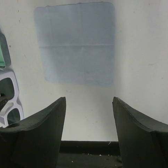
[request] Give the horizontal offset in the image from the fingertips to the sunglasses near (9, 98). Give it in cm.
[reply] 18 centimetres left
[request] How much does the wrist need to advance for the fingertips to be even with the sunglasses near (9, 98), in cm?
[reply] 8 centimetres
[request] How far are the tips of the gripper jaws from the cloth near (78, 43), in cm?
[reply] 12 centimetres
